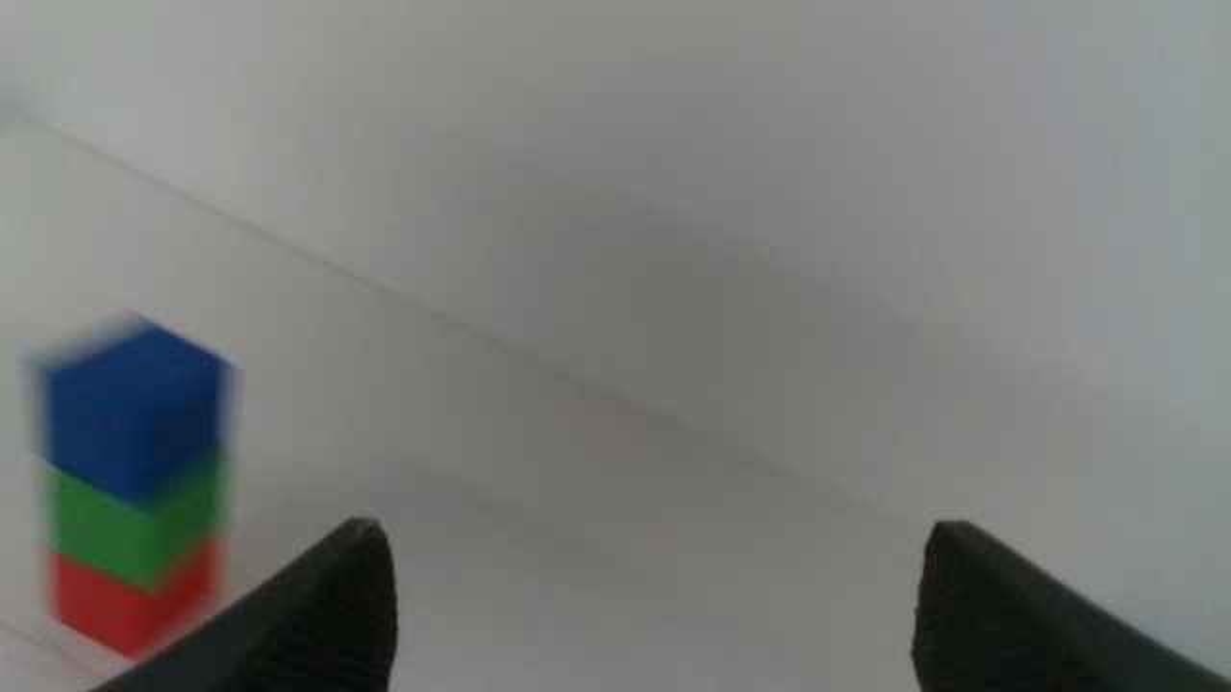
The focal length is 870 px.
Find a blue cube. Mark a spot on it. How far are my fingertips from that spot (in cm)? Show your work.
Where the fingertips would meet: pixel (664, 578), depth: about 11.9 cm
Blue cube: pixel (131, 412), depth: about 32.2 cm
Forward = object depth - fingertip depth = 32.2 - 11.9 = 20.3 cm
Right of the fingertips: about -18.5 cm
Down from the fingertips: about -0.7 cm
Distance = sqrt(forward^2 + right^2 + down^2) = sqrt(20.3^2 + (-18.5)^2 + (-0.7)^2) = 27.5 cm
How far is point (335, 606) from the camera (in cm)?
9.5
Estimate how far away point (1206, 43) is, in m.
0.455
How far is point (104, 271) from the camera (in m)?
0.602
